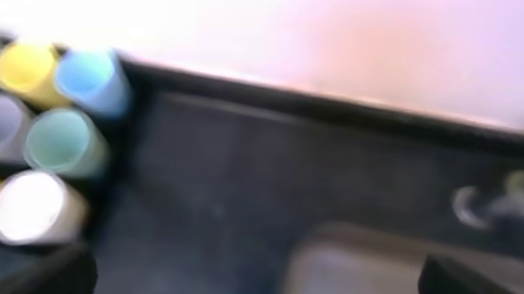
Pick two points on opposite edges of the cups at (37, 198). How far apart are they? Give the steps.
Physical span ≈ 7.8 cm
Endpoints: (37, 170), (37, 245)
Span in the image = 245 − 170 = 75 px
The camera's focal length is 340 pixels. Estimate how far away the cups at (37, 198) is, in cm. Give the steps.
Distance = focal length × physical span ÷ span in the image = 340 × 7.8 ÷ 75 = 35.4 cm
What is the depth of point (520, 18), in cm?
27.9
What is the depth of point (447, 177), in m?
0.436
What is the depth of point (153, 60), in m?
0.454
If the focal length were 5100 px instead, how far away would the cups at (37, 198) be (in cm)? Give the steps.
Distance = focal length × physical span ÷ span in the image = 5100 × 7.8 ÷ 75 = 530.4 cm
